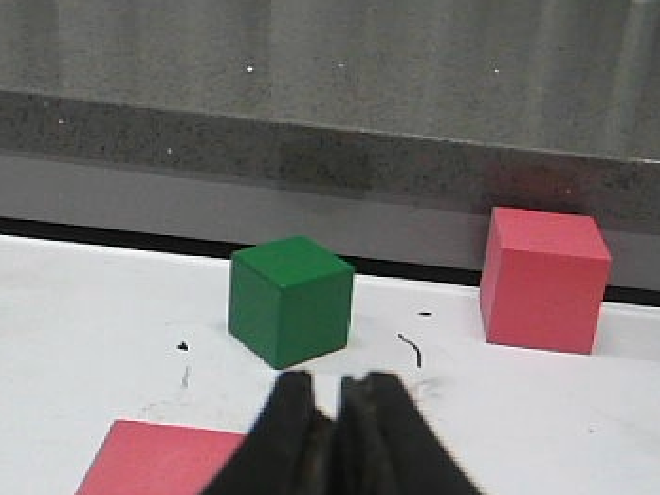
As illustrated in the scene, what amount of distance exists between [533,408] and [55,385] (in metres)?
0.236

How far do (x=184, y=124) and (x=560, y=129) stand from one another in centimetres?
23.7

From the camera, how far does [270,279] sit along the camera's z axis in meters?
0.468

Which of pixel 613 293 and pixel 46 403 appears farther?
pixel 613 293

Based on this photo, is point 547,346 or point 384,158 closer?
point 547,346

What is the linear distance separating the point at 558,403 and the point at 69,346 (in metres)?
0.254

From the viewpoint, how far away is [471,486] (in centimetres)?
9.1

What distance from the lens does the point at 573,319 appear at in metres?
0.512

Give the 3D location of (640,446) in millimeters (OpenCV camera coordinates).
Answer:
(149, 95, 448)

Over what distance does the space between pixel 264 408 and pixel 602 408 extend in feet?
1.298

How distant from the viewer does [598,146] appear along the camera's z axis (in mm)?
565

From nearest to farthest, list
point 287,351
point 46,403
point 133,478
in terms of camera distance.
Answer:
point 133,478
point 46,403
point 287,351

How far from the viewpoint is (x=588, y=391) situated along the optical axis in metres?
0.488

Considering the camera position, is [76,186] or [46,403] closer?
[46,403]

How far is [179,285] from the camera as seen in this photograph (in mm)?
555

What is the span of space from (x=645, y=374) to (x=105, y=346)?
11.44 inches

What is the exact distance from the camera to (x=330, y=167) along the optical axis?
568 millimetres

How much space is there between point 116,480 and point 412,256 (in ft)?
1.063

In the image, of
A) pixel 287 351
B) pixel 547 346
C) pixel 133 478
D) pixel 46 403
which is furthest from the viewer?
pixel 547 346

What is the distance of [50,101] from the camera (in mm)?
565

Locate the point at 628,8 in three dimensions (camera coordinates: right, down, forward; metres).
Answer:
(0.341, -0.272, 1.053)

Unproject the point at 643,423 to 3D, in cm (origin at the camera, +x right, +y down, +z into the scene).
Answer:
(15.7, 8.8, 46.7)

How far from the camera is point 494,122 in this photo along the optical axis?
23.29 inches
